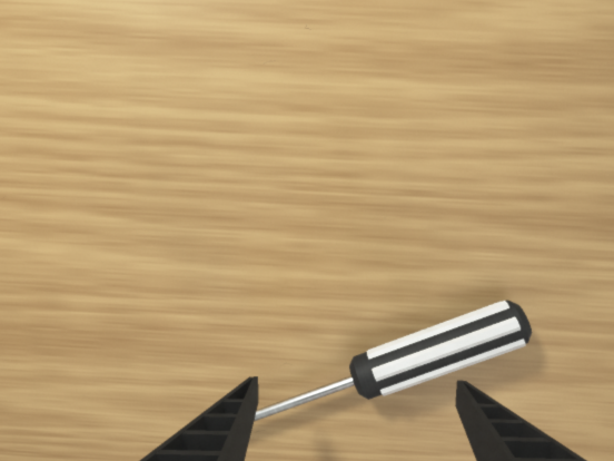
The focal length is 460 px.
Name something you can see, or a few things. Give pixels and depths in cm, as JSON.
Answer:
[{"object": "screwdriver", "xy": [425, 354], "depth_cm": 19.3}]

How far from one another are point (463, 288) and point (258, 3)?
0.151 meters

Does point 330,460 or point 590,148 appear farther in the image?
point 330,460

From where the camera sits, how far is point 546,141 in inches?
7.64

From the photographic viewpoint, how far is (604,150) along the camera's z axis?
19.3 cm

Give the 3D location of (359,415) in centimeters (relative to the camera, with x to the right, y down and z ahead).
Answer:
(2.6, 9.0, 22.3)

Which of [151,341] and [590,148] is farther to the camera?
[151,341]

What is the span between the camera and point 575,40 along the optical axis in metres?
0.186

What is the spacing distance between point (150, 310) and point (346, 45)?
0.148 meters

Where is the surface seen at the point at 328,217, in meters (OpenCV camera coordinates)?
(0.010, -0.006, 0.206)

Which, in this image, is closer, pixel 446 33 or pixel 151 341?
pixel 446 33

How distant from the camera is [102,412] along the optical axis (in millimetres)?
231

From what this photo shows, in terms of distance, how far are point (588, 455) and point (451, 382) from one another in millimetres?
78

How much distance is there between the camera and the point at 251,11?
19.2 cm

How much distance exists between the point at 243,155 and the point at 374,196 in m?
0.060

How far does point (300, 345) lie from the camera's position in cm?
21.8

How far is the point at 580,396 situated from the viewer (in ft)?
0.701

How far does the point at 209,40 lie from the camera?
19.6 cm
